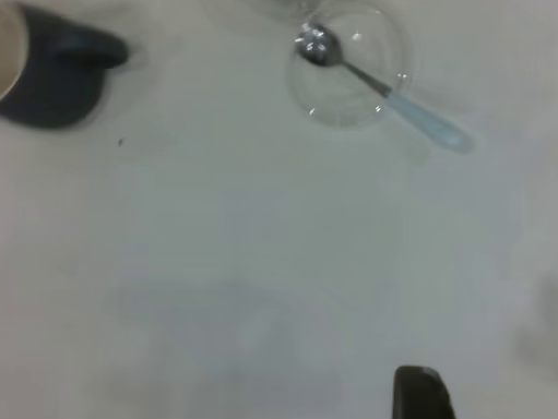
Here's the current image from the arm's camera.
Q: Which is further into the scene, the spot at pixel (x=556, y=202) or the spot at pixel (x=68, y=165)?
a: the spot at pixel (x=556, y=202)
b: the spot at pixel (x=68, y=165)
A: b
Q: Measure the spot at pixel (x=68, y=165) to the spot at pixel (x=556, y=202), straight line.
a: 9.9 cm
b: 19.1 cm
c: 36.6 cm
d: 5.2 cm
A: c
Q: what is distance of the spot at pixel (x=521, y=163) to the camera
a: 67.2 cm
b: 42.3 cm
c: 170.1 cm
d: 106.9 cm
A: b
